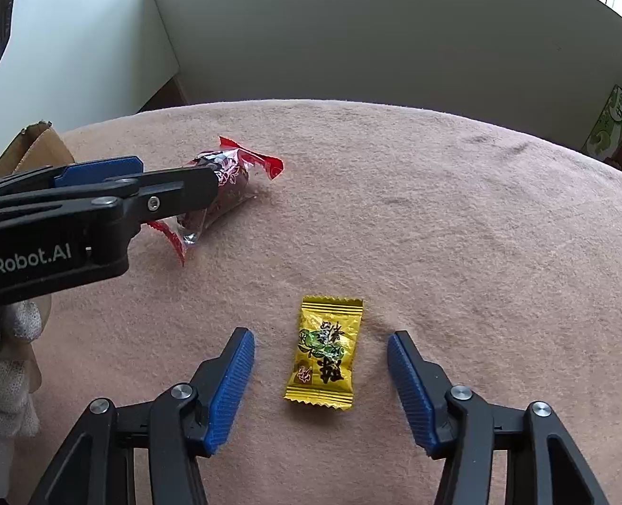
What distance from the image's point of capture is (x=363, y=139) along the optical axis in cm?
18.4

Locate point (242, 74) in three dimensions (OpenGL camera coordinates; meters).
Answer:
(-0.173, 0.448, -0.621)

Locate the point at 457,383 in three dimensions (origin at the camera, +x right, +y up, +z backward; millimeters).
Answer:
(63, -57, -105)

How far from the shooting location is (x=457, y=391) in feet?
0.232

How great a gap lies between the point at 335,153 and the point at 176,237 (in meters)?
0.109

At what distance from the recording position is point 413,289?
13.0 cm

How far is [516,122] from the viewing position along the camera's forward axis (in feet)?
1.760

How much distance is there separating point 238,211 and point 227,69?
65.1cm

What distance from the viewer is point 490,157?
0.548 ft

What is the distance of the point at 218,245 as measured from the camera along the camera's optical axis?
155mm

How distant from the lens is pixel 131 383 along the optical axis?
118mm

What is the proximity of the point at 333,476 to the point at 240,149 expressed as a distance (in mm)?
169

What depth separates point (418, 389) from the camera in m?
0.076

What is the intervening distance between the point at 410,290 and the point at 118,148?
0.278 metres

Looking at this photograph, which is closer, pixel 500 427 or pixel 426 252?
pixel 500 427

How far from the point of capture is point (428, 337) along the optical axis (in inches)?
4.66

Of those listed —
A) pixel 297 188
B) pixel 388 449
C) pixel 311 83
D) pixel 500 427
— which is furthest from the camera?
pixel 311 83

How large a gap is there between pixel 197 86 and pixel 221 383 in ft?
2.696

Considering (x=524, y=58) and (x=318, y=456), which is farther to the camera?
(x=524, y=58)

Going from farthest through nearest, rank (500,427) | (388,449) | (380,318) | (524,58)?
(524,58)
(380,318)
(388,449)
(500,427)

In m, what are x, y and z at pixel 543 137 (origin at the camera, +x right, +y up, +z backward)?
(0.600, 0.306, -0.536)

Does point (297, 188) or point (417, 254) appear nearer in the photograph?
point (417, 254)

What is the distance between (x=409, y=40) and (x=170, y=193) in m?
0.615
